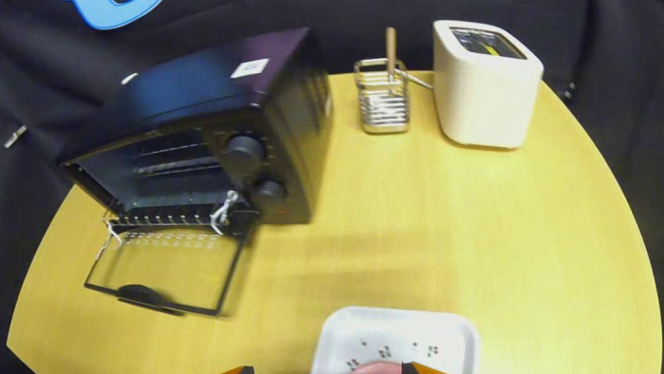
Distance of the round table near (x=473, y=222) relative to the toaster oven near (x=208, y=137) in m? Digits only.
0.305
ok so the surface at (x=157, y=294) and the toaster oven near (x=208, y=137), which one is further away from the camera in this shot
surface at (x=157, y=294)
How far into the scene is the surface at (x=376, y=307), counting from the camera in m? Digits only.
0.294
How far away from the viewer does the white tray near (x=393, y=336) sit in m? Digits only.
0.261
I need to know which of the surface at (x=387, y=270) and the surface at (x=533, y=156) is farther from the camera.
surface at (x=533, y=156)
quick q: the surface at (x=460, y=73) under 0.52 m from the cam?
yep
